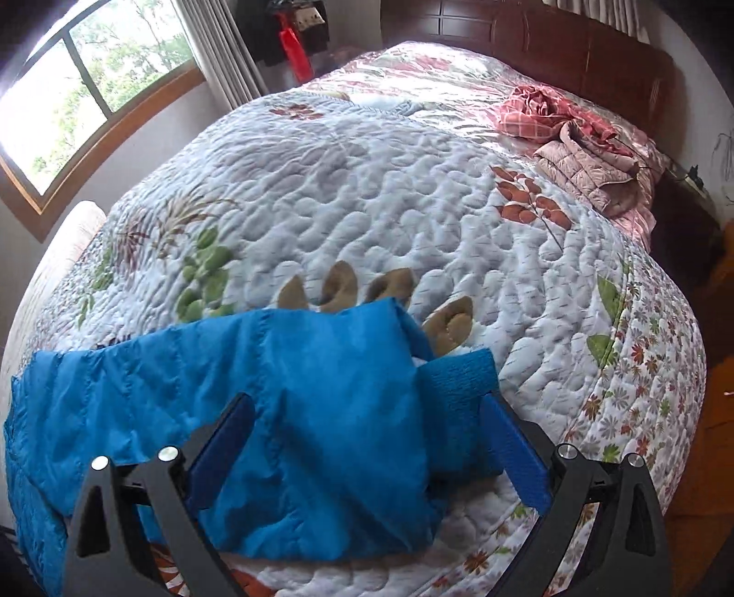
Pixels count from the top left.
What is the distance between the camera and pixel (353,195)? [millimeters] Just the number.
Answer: 179
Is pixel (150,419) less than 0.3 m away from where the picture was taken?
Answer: Yes
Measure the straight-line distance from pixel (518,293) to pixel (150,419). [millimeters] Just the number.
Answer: 235
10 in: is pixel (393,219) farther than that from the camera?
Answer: No
